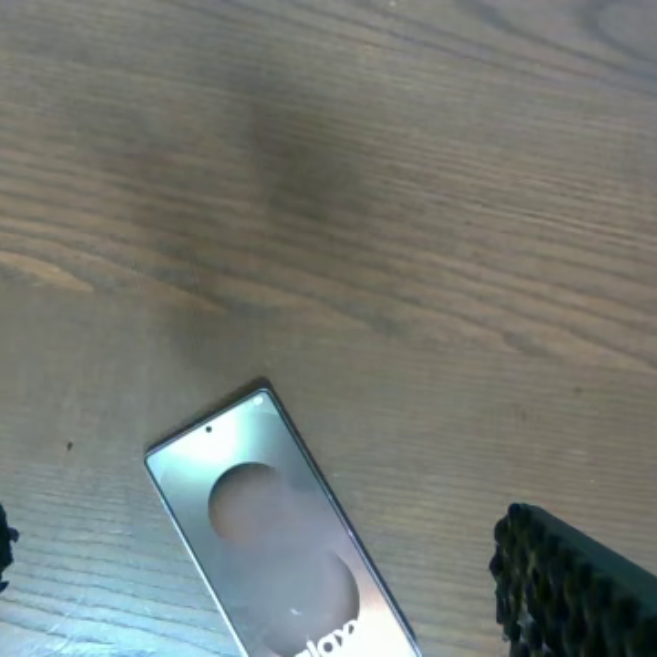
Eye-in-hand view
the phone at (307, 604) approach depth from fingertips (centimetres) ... 14.4
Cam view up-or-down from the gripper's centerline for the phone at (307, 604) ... down
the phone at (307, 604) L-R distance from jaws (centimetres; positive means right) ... 2.9
